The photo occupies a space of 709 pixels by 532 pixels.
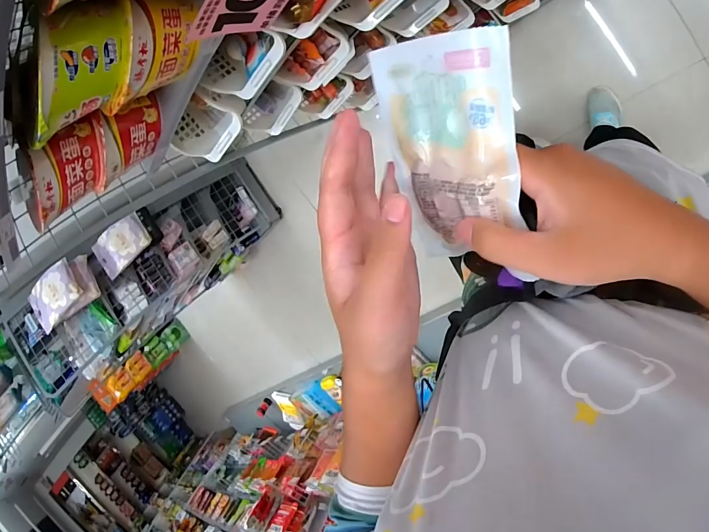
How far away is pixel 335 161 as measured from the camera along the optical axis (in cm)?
23.3

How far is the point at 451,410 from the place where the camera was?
0.277 meters

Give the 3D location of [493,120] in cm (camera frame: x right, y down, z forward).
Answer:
(6.9, -7.8, 19.4)

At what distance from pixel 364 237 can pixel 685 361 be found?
0.667 ft

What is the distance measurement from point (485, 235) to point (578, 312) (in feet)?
0.298

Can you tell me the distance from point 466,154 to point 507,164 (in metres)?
0.028

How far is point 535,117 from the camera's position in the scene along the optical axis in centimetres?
111.4

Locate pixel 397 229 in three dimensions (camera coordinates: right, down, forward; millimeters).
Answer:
(24, -20, 223)

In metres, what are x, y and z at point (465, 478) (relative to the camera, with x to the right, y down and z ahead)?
(0.060, 0.131, 0.216)

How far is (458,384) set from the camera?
29.4 centimetres

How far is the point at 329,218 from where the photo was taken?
238 mm

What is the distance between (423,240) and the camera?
0.321 meters

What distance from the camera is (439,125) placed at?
235mm

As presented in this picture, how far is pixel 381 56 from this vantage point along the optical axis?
0.250m

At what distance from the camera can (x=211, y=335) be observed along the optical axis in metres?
2.824
